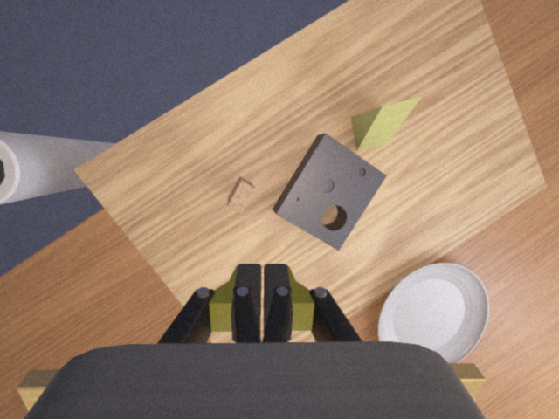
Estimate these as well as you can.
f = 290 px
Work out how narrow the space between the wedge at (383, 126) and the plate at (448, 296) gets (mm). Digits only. 200
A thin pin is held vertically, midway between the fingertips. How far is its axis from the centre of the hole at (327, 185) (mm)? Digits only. 112
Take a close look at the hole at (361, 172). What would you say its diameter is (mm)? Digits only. 11
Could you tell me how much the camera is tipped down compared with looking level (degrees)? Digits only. 76
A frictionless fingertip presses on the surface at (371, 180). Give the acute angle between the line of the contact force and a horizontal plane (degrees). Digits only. 90
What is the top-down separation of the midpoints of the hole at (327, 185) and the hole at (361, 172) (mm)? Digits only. 50
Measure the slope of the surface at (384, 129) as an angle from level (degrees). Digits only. 62
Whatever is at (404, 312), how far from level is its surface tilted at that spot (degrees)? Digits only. 0
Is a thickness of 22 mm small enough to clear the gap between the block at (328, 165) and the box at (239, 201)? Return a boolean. true
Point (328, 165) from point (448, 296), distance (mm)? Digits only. 317
